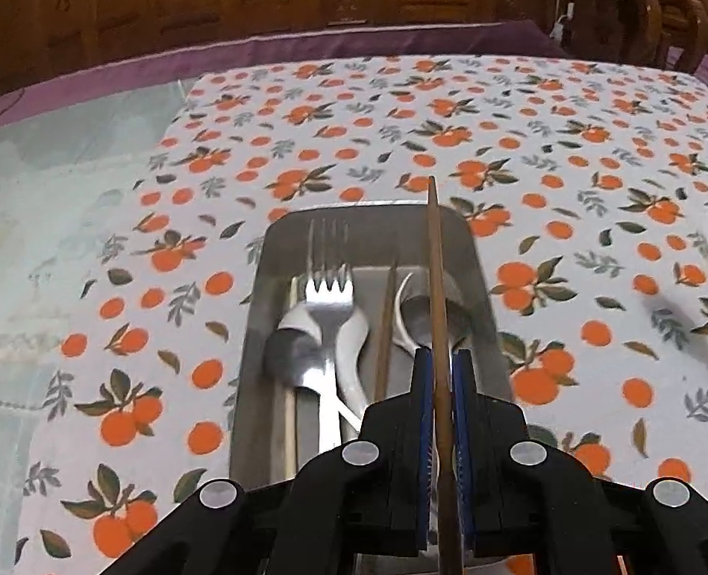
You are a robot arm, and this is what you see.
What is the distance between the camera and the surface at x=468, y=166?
39.6 centimetres
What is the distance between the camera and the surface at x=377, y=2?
107.6 centimetres
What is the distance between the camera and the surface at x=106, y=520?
20.4 centimetres
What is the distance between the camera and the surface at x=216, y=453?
23.3 centimetres
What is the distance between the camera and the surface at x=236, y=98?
54.5 centimetres
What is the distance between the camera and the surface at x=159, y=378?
26.7 centimetres
